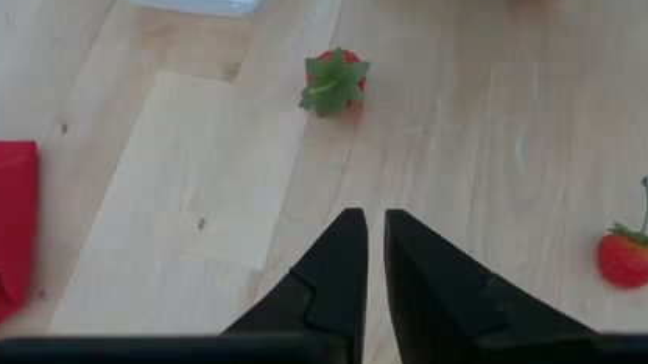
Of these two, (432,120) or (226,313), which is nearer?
(226,313)

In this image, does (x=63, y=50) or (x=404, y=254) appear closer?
(x=404, y=254)

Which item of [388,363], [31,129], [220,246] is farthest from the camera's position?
[31,129]

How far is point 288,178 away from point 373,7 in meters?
0.119

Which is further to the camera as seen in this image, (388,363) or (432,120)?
(432,120)

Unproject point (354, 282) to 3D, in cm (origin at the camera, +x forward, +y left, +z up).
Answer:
(7.3, -0.4, -1.4)

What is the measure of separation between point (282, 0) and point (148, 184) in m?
0.135

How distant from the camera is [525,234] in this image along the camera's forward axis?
24.9 cm

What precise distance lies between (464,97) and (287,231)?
121 millimetres

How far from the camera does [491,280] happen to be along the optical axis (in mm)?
73

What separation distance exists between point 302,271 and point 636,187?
0.786 ft

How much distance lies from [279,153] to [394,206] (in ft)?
0.220

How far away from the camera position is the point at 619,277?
0.757 feet

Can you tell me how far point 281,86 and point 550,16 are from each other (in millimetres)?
164

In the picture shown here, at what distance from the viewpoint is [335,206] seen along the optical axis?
0.850ft

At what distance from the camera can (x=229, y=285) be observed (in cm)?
24.9

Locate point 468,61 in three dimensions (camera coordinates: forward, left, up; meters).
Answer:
(0.282, -0.082, 0.069)

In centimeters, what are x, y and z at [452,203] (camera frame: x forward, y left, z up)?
(25.6, -6.5, -1.0)

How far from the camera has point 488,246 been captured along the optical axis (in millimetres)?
248

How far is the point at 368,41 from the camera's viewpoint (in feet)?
0.952

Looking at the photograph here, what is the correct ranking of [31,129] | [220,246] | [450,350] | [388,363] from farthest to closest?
[31,129] → [220,246] → [388,363] → [450,350]

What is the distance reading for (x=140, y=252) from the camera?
257 millimetres

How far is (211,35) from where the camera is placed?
29.7 cm
